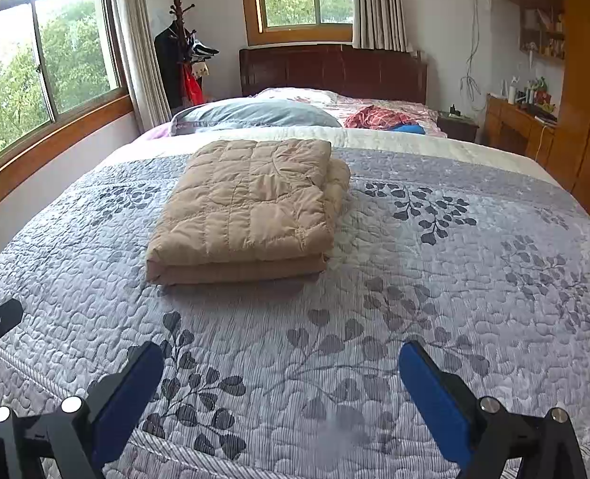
Measured from the camera, point (380,162) is 0.58 metres away.
From where the picture was taken, point (206,93) is about 2.63 metres away.
Looking at point (423,107) and point (113,269), what sits nearer the lens is point (113,269).
